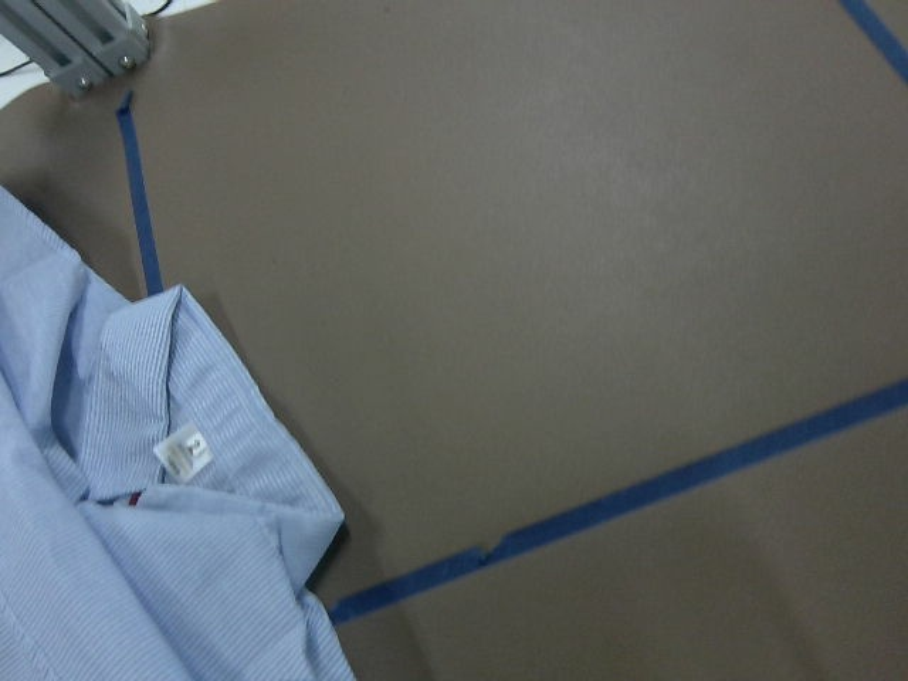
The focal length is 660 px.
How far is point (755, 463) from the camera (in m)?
0.267
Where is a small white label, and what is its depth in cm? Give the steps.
Pixel: (185, 453)
Opposite edges: (166, 467), (204, 439)
Apparent size = √((204 - 166)² + (467 - 439)²) = 47 px
Actual size ≈ 2.5 cm
Distance = focal length × actual size / apparent size = 660 × 2.5 / 47 = 35.1 cm
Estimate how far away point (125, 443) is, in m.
0.346
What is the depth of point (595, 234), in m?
0.318
